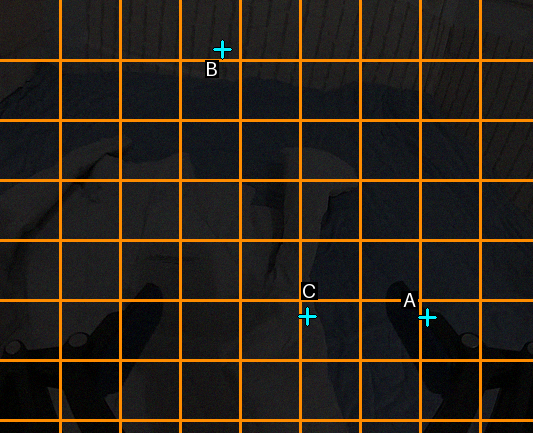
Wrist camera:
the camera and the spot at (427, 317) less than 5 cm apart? no
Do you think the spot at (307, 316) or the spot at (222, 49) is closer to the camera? Of the spot at (307, 316) and the spot at (222, 49), the shallower in depth is the spot at (307, 316).
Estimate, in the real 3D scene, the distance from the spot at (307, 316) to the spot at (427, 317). From the spot at (307, 316) to the spot at (427, 317) it is 26.8 cm.
